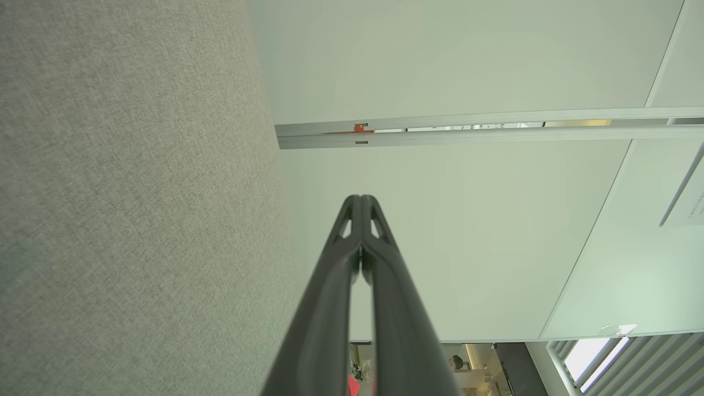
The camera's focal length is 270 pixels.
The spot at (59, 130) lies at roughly 122 mm from the camera.
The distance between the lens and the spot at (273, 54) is 648 mm.
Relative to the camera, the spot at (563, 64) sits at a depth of 641 mm.
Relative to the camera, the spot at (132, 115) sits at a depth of 161 mm.
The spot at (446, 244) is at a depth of 920 mm.
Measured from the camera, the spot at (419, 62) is 649 mm away.
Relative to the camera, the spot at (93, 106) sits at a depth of 138 mm.
